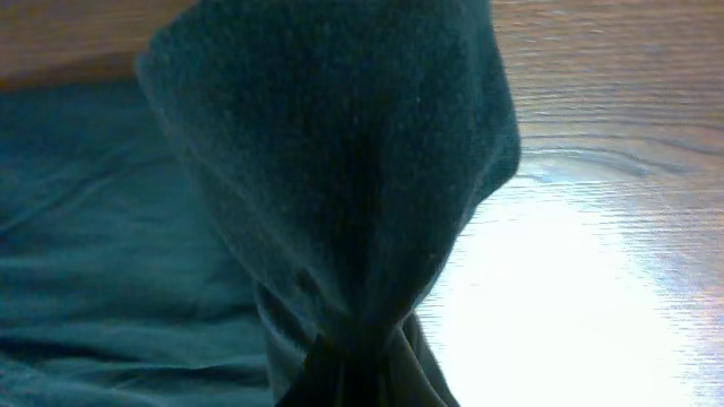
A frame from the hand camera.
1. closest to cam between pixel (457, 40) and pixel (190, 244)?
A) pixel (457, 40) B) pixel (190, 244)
A
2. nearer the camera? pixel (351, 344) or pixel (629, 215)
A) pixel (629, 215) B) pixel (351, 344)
B
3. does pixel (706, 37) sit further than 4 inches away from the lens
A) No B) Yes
B
